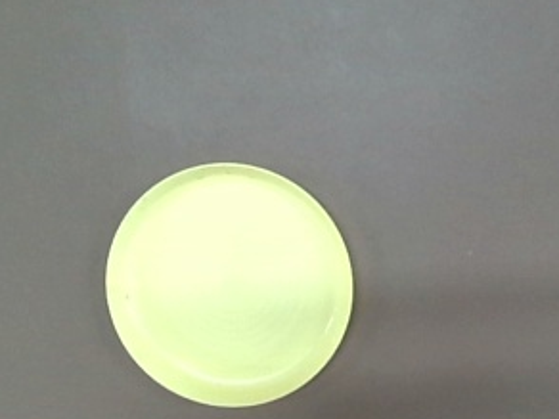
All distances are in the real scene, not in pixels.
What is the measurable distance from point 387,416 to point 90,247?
265 millimetres

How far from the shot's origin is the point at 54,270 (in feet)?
1.933

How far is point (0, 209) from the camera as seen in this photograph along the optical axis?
0.591 meters

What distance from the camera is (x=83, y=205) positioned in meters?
0.583

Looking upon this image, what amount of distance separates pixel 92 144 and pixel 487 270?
31.3 cm

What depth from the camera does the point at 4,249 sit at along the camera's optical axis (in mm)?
593

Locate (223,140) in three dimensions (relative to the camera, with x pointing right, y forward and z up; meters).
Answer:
(-0.041, 0.568, 0.050)

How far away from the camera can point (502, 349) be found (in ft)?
1.806

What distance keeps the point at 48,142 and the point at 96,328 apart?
0.147 metres

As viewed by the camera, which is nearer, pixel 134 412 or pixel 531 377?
pixel 531 377

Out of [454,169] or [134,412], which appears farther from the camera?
[134,412]

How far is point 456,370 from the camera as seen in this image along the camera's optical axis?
55.5 centimetres

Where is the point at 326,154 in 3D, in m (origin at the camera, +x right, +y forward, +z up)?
(0.036, 0.560, 0.040)

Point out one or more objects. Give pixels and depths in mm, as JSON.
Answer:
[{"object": "yellow plate", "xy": [226, 286], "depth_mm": 568}]

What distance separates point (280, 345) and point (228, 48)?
0.737 feet

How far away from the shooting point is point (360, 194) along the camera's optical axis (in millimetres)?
558

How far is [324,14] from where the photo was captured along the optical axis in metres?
0.554
